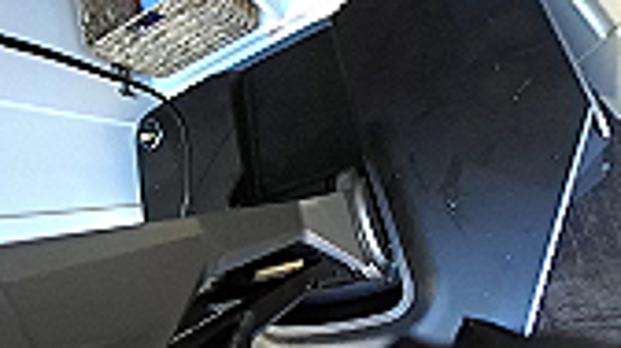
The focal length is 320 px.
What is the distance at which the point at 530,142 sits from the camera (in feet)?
1.111

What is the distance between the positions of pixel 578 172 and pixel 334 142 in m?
0.274

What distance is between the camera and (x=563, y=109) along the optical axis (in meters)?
0.330

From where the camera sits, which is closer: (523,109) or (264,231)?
(264,231)

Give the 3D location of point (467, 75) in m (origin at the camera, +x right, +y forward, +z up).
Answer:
(0.193, 0.373, 0.117)

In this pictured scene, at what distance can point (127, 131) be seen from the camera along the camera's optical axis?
0.707m

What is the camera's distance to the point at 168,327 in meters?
0.121

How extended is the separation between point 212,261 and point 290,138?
359 millimetres

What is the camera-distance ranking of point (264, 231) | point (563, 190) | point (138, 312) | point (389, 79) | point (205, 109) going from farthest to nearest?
point (205, 109) → point (389, 79) → point (563, 190) → point (264, 231) → point (138, 312)

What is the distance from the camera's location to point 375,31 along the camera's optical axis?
0.430 m

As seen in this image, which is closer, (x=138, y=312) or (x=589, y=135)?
(x=138, y=312)

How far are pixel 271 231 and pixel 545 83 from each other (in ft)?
1.102

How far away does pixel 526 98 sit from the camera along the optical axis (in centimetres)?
34.6

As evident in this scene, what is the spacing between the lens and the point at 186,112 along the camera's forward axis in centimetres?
55.9

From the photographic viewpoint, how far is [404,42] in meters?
0.410

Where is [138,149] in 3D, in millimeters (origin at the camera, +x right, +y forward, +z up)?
(-304, 600, 50)

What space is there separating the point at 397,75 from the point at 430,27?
2.71 inches

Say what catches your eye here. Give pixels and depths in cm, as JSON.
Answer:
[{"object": "woven basket", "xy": [168, 27], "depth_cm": 63.2}]
